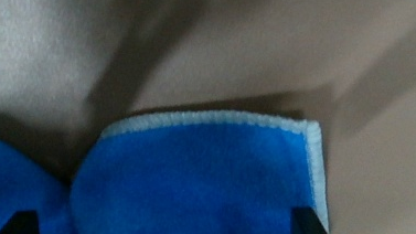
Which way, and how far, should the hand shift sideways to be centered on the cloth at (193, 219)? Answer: 1.0 centimeters to the right
